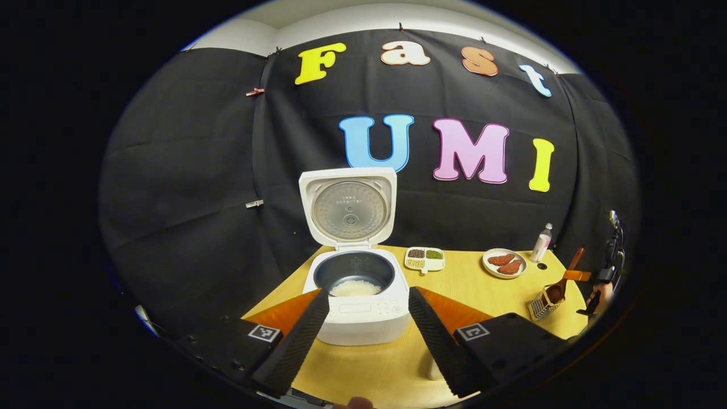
the spot at (446, 336) depth (millimeters): 65
the spot at (393, 177) depth (millimeters): 415
the spot at (342, 97) distance from viewpoint (millimeters): 687
deeper of the spot at (425, 299) and the spot at (229, 155): spot at (229, 155)
camera range to the spot at (498, 170) (millimeters): 599
depth at the spot at (425, 221) (millimeters): 776
d(the spot at (446, 336), the spot at (393, 177)) (millimeters): 385
